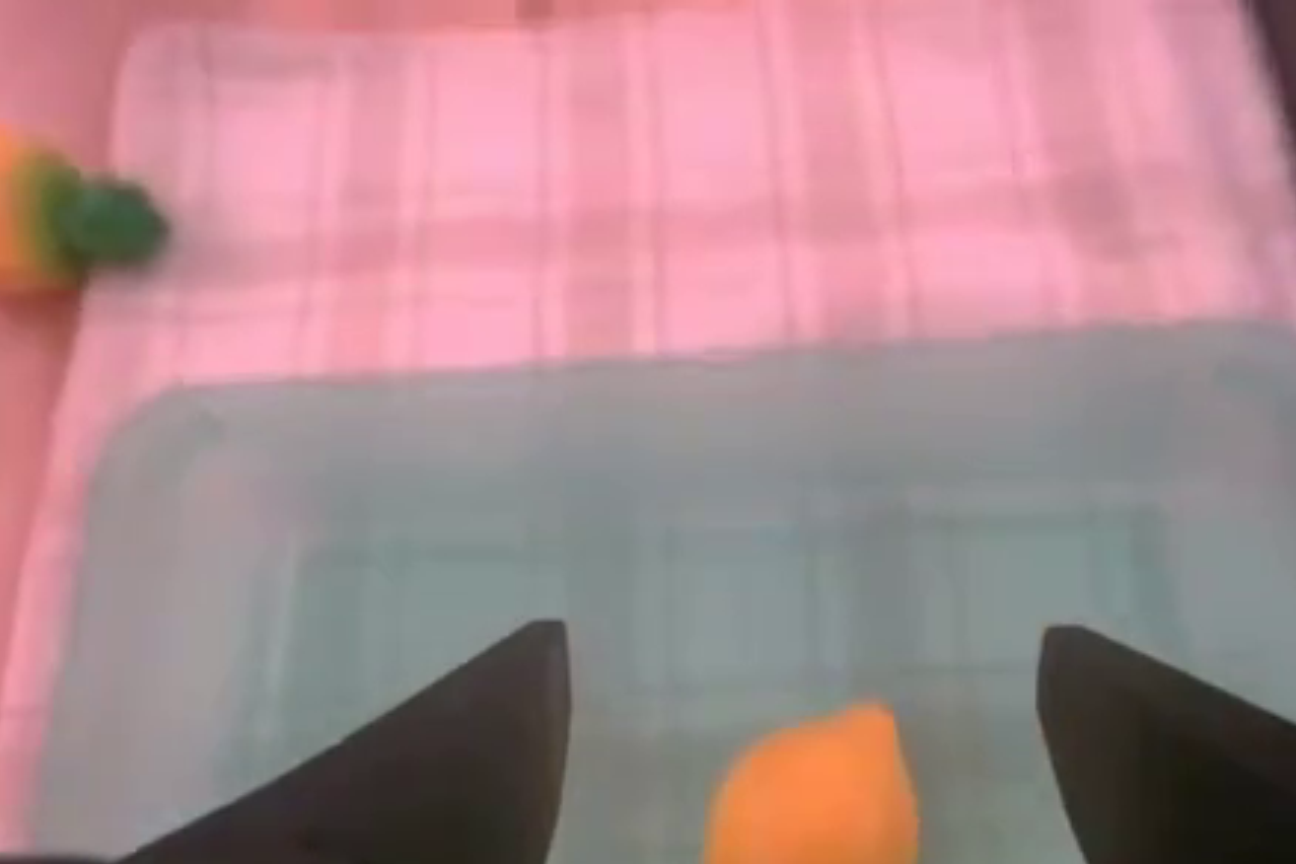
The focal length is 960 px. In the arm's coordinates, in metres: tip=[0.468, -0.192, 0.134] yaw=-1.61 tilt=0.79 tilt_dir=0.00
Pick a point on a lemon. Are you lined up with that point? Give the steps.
Lemon: at (800, 844)
Going straight down, the gripper lands at: (768, 811)
Error right in the picture ≈ 0.006 m
Error up in the picture ≈ -0.007 m
Picture right, in the arm's axes = (cos(yaw), sin(yaw)) = (cos(-1.61), sin(-1.61)) = (-0.039, -0.999)
Picture up, in the arm's axes = (-sin(yaw), cos(yaw)) = (0.999, -0.039)
Move = error right × picture right + error up × picture up = 0.006 × (-0.039, -0.999) + (-0.007) × (0.999, -0.039) = (-0.007, -0.006) m
Goal = tip + move = (0.468, -0.192) + (-0.007, -0.006) = (0.461, -0.198) m
Length of the move = √((-0.007)² + (-0.006)²) = 0.009 m
Lined up (within 0.02 m)? 0.009 < 0.02, so yes
